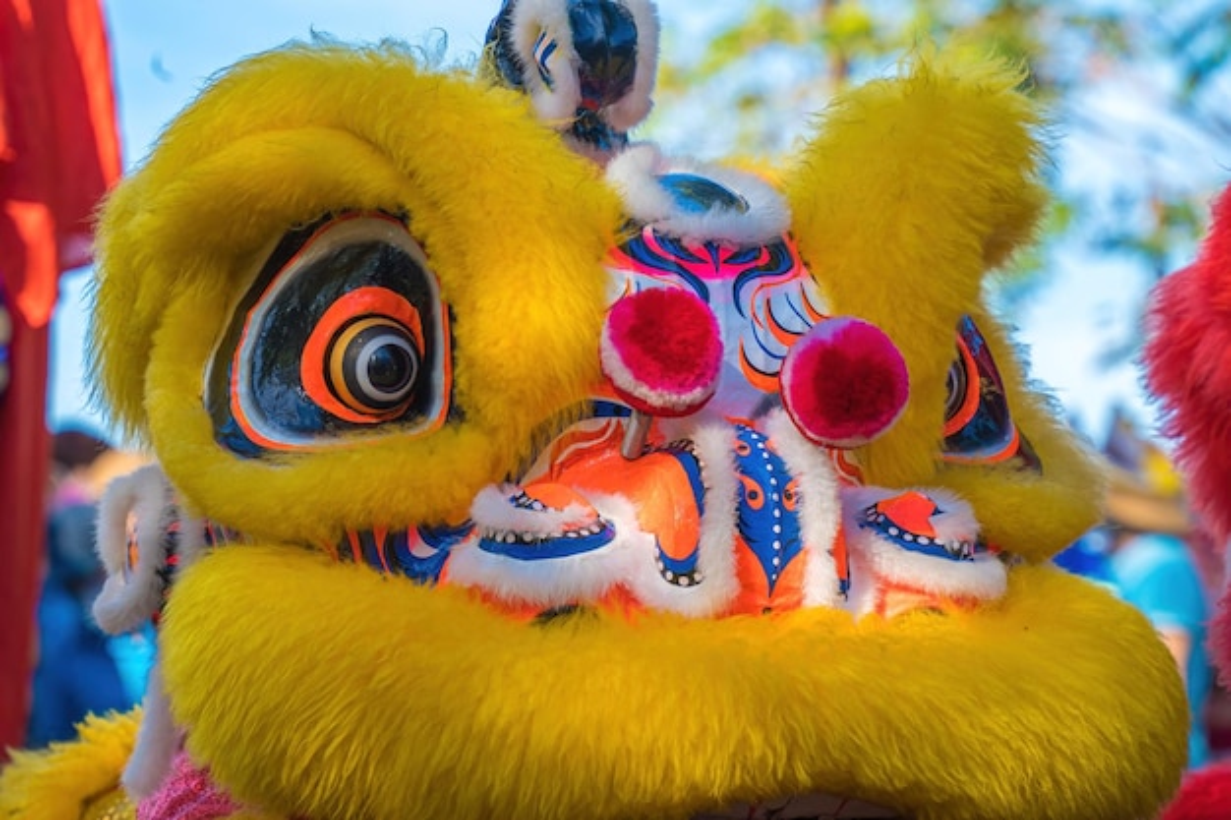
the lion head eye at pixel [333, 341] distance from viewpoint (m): 1.45
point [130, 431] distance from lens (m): 1.59
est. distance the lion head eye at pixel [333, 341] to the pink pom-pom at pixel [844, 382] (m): 0.32
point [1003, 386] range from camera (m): 1.60
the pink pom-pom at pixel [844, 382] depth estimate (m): 1.40
